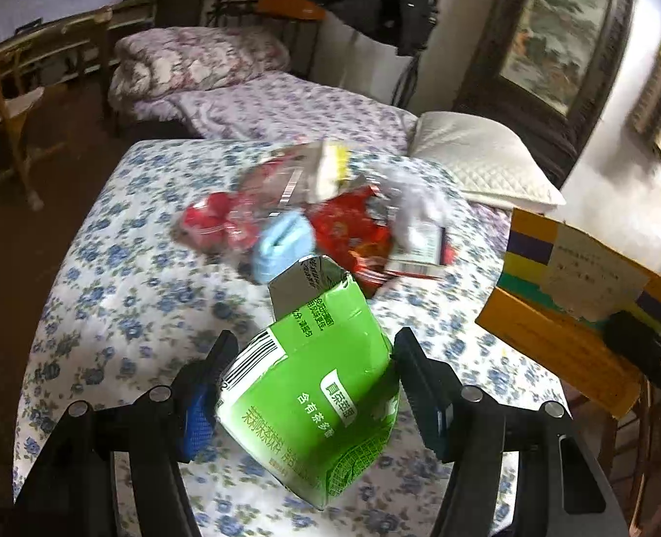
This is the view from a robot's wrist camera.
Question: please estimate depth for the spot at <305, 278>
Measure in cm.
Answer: Approx. 12.9 centimetres

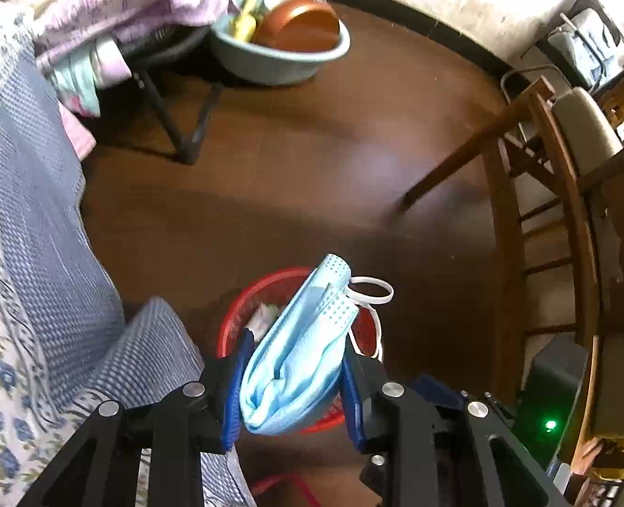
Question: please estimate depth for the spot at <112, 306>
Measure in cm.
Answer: Approx. 27.2 centimetres

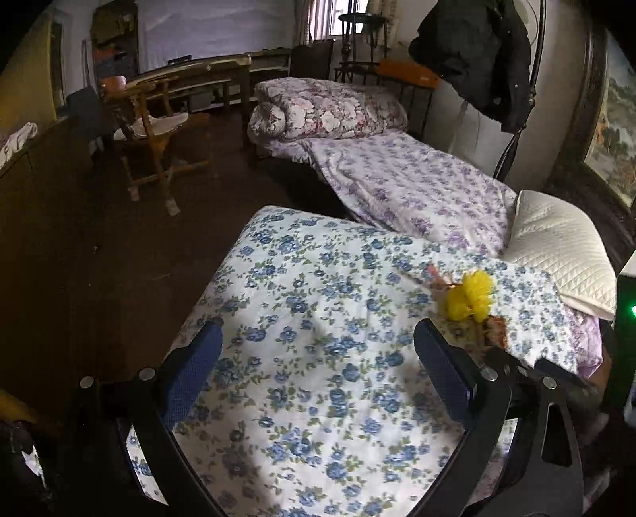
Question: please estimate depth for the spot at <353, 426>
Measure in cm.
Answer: Approx. 15.1 centimetres

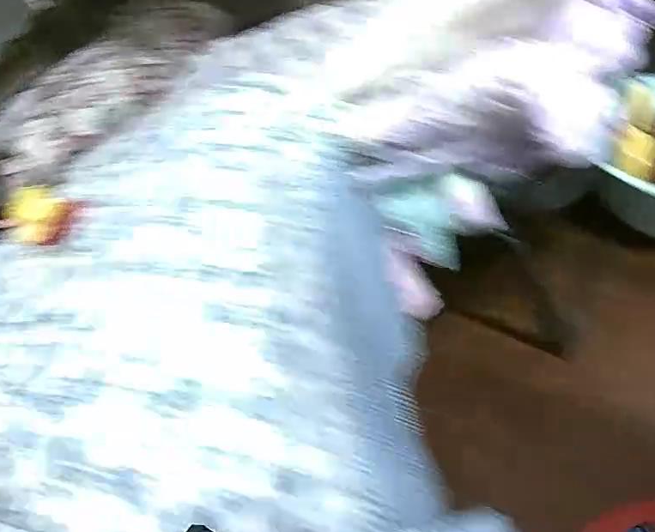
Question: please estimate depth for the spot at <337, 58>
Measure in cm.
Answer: Approx. 64.9 centimetres

